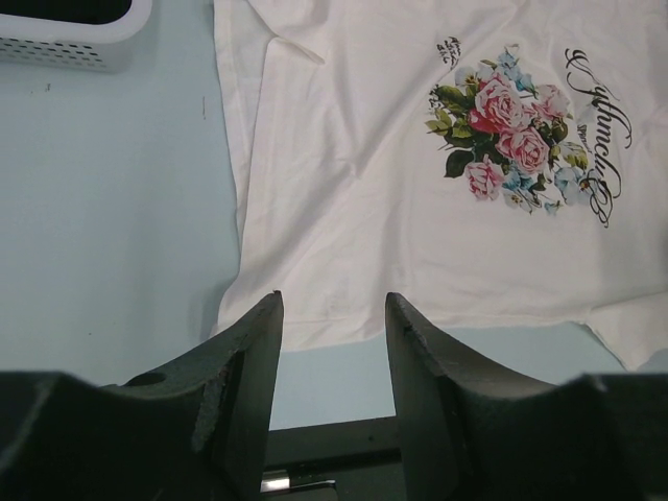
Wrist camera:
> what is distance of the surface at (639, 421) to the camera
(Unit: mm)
32 millimeters, roughly.
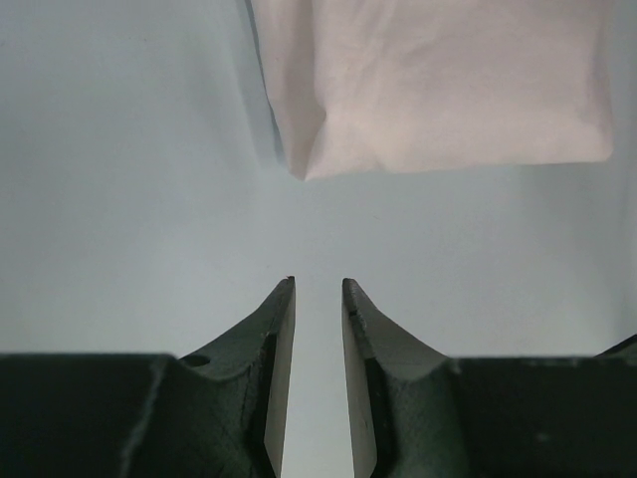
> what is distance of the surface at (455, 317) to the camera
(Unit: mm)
348 millimeters, roughly.
